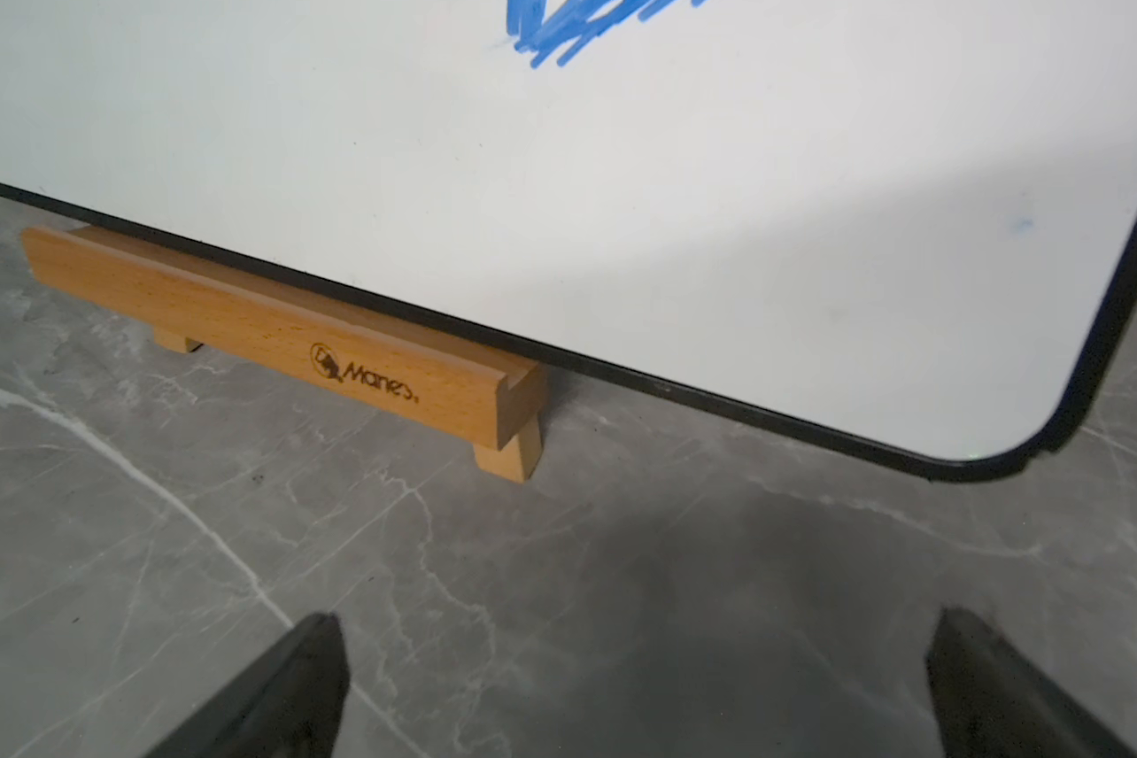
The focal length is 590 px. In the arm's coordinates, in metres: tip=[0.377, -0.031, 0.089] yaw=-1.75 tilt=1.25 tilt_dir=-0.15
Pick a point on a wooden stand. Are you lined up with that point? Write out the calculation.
Wooden stand: pixel (286, 331)
Spot straight below the gripper: (651, 753)
Offset right in the image ≈ -0.102 m
Offset up in the image ≈ 0.087 m
Image right, in the arm's axes = (cos(yaw), sin(yaw)) = (cos(-1.75), sin(-1.75)) = (-0.178, -0.984)
Image up, in the arm's axes = (-sin(yaw), cos(yaw)) = (0.984, -0.178)
Move = offset right × image right + offset up × image up = -0.102 × (-0.178, -0.984) + 0.087 × (0.984, -0.178) = (0.104, 0.085) m
New position = tip + move = (0.377, -0.031) + (0.104, 0.085) = (0.481, 0.054) m
Length of the move = √(0.104² + 0.085²) = 0.134 m
Lined up (within 0.02 m)? 0.134 ≥ 0.02, so no
